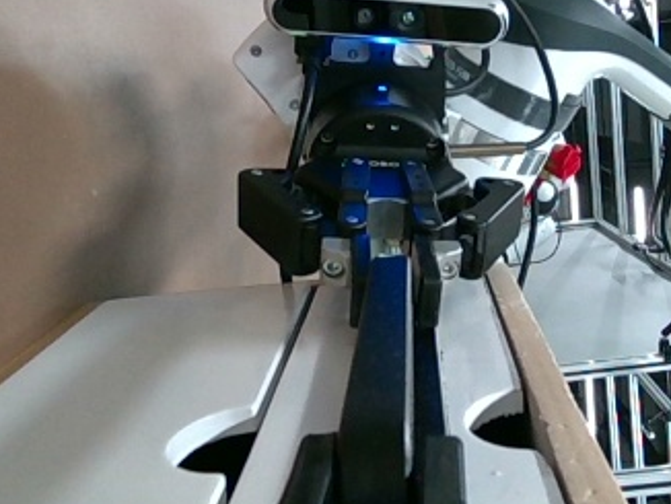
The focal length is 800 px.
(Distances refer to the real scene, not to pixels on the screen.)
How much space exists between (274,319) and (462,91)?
8.32 inches

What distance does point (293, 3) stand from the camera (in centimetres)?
33.5

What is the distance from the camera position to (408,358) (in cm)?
17.9

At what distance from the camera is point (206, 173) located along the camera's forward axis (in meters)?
0.670

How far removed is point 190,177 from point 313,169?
11.27 inches

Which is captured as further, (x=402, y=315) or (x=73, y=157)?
(x=73, y=157)

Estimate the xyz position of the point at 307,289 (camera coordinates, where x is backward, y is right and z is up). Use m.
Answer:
(-0.397, -0.013, -0.017)

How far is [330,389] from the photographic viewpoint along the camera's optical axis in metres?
0.252

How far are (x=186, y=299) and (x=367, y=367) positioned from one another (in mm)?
237

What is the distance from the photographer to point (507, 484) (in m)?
0.185

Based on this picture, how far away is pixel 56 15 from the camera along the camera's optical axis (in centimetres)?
40.3

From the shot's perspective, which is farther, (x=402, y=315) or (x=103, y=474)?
(x=103, y=474)

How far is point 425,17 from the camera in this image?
339mm

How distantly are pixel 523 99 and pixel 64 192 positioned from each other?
0.895 ft

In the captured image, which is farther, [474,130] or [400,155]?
[474,130]

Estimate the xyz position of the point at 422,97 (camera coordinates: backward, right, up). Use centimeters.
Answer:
(-37.6, 4.2, 7.4)

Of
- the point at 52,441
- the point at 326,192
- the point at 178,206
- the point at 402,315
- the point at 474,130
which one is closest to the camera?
the point at 402,315

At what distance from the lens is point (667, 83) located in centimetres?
49.7

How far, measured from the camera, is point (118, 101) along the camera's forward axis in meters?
0.483

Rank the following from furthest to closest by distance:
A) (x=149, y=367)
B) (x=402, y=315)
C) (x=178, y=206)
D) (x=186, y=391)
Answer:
(x=178, y=206) → (x=149, y=367) → (x=186, y=391) → (x=402, y=315)

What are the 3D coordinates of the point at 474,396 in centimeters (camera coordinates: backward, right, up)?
(-23.5, 4.1, -4.2)

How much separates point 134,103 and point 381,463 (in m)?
0.409

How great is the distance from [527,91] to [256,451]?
341mm
